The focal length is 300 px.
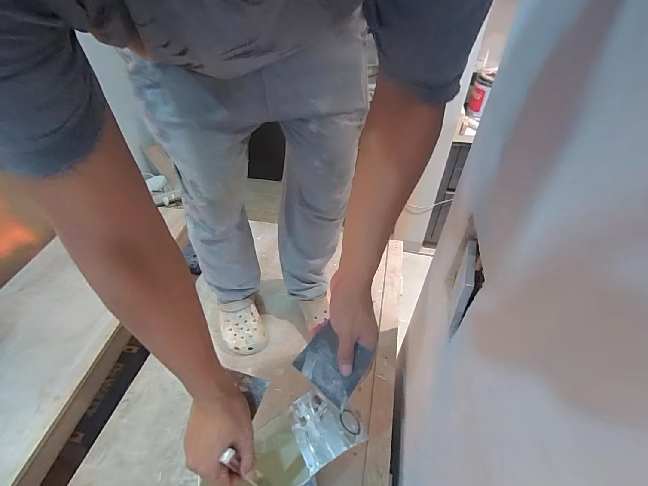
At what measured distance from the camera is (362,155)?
1.250ft

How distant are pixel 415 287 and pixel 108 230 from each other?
178.6 centimetres

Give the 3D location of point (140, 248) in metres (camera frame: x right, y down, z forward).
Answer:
(-0.181, 0.005, 0.301)

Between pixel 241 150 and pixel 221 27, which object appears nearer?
pixel 221 27

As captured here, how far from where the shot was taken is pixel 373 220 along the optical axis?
14.87 inches

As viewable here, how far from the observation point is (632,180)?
0.168 m

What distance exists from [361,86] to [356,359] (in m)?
0.453

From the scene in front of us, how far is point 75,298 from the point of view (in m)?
1.327

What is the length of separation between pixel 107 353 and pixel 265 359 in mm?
676

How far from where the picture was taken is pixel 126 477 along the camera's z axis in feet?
2.108

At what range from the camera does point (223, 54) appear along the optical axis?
291mm

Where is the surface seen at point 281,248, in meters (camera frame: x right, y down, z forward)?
(-0.116, 0.016, 0.836)

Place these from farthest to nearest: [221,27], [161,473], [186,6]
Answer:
[161,473]
[221,27]
[186,6]

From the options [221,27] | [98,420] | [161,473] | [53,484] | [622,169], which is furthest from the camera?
[98,420]

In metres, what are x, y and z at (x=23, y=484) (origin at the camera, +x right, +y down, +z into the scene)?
(-0.814, 0.655, 0.825)

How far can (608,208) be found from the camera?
182mm

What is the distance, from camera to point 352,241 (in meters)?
0.399

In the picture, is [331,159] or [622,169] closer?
[622,169]

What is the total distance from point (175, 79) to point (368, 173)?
1.078ft

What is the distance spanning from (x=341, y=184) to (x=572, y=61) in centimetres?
41.3

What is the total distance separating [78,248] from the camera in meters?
0.280

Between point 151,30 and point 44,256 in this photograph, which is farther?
point 44,256

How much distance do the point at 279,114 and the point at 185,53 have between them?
0.248m
